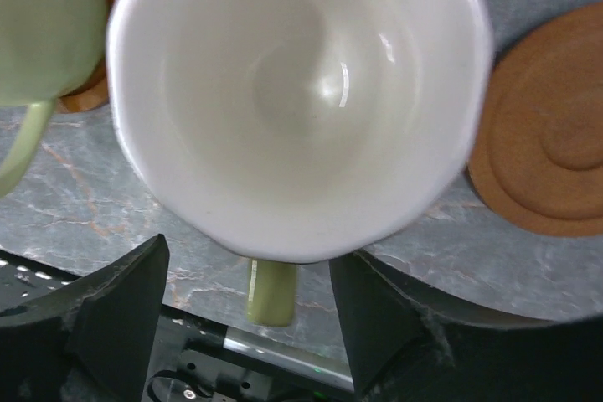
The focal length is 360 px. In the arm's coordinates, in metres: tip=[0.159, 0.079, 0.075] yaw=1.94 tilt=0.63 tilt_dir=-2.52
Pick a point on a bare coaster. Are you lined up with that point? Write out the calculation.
Bare coaster: pixel (560, 142)
Going straight down, the gripper lands at: (270, 198)
Error right in the image ≈ 0.143 m
Error up in the image ≈ 0.037 m
Image right, in the arm's axes = (cos(yaw), sin(yaw)) = (cos(1.94), sin(1.94)) = (-0.361, 0.933)
Image up, in the arm's axes = (-sin(yaw), cos(yaw)) = (-0.933, -0.361)
Move = error right × image right + error up × image up = 0.143 × (-0.361, 0.933) + 0.037 × (-0.933, -0.361) = (-0.086, 0.120) m
New position = tip + move = (0.159, 0.079) + (-0.086, 0.120) = (0.073, 0.199) m
Length of the move = √((-0.086)² + 0.120²) = 0.148 m
Lined up (within 0.02 m)? 0.148 ≥ 0.02, so no
